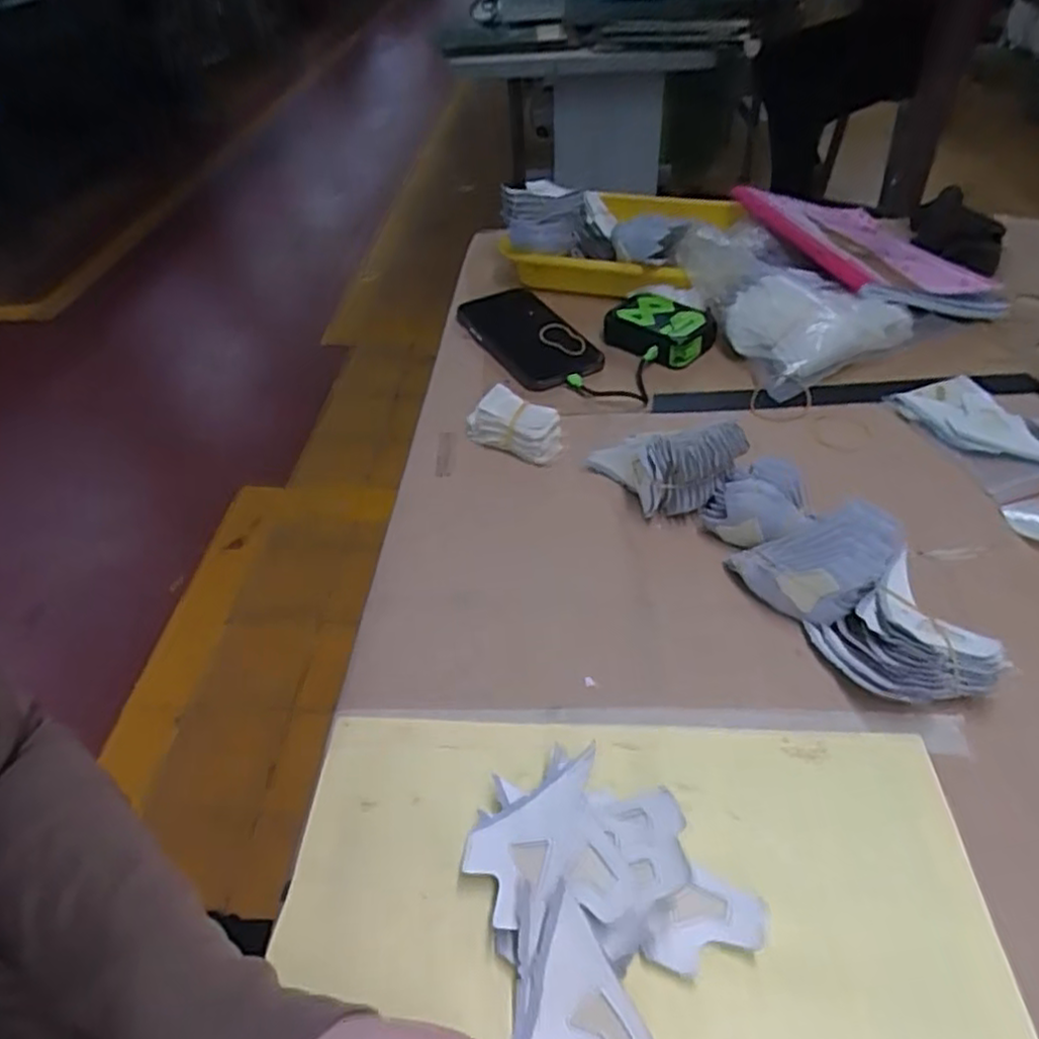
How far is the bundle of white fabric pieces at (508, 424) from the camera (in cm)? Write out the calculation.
Edge pixels: (474, 407), (562, 448)
True span ≈ 7.7 cm
Span in pixels = √((562 − 474)² + (448 − 407)²) = 97 px
Focal length ≈ 730 px
Distance = focal length × true span ÷ span in pixels = 730 × 7.7 ÷ 97 = 57.9 cm
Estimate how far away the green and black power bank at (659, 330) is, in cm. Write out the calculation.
Edge pixels: (607, 312), (712, 346)
True span ≈ 10.1 cm
Span in pixels = √((712 − 607)² + (346 − 312)²) = 110 px
Distance = focal length × true span ÷ span in pixels = 730 × 10.1 ÷ 110 = 67.0 cm
